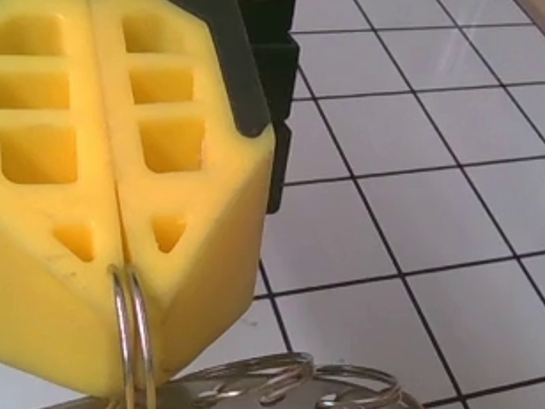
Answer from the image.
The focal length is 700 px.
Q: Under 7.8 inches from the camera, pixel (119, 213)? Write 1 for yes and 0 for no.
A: 1
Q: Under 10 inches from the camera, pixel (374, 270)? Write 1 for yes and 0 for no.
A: 0
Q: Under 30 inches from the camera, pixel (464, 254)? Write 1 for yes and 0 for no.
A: 1
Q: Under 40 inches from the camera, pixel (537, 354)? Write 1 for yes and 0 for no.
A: 1
